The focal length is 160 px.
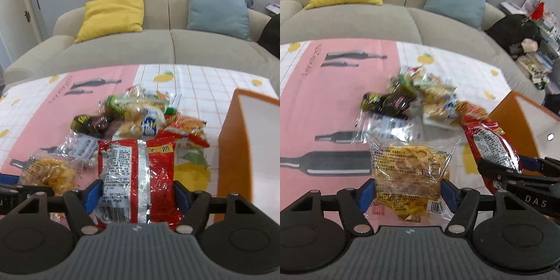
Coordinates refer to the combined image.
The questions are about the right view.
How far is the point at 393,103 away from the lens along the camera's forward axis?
286 millimetres

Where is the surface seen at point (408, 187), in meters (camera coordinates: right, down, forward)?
(-0.010, 0.042, 0.139)

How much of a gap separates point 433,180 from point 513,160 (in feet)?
0.347

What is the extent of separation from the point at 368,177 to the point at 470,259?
0.703ft

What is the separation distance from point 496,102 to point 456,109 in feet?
0.804

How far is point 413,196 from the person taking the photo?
0.138 meters

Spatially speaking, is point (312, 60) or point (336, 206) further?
point (312, 60)

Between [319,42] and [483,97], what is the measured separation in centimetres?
54.6

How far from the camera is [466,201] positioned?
84 mm

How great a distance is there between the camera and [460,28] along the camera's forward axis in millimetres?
760

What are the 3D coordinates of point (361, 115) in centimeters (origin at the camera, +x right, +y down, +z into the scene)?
(-11.0, -4.6, 28.4)

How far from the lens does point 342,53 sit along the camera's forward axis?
36.3 centimetres

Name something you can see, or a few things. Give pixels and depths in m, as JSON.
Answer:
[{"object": "yellow packet", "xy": [409, 172], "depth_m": 0.143}]

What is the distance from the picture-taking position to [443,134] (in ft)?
1.065

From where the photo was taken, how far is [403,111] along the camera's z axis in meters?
0.296

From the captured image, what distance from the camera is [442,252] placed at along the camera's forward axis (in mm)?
47

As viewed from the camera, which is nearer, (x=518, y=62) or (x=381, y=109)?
(x=381, y=109)

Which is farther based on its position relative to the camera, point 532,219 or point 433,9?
point 433,9
